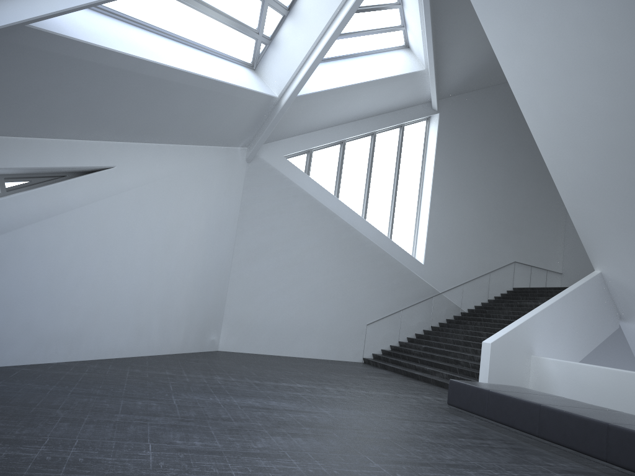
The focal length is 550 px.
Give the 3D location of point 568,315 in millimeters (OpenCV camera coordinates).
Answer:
(6722, 2080, 14700)

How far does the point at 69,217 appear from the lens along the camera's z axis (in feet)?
30.5

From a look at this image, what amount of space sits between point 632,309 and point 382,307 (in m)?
7.59

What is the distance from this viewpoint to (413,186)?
21.0 m

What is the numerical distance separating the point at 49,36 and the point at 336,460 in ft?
20.9

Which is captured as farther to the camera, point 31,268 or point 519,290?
point 519,290

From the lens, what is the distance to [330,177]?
61.8ft

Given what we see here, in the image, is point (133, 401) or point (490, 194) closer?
point (133, 401)

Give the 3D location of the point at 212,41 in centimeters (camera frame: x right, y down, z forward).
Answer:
(-235, -441, 1232)

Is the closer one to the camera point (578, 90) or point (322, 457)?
point (322, 457)

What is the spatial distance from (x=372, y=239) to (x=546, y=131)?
719cm

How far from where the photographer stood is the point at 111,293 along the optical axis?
10.6 meters

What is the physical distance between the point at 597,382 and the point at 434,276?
9.44 meters

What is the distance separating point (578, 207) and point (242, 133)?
30.4 feet

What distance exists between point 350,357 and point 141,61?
1209 cm

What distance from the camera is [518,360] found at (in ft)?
42.3

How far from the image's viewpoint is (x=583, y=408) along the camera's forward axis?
7.69 metres

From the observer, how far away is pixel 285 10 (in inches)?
525

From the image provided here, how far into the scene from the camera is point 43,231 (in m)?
8.72

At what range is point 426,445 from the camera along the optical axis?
6.59m

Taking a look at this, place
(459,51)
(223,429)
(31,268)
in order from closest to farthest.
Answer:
(223,429) < (31,268) < (459,51)

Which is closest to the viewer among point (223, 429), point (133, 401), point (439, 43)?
point (223, 429)

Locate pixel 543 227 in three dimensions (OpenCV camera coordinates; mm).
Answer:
(10001, -480, 24332)
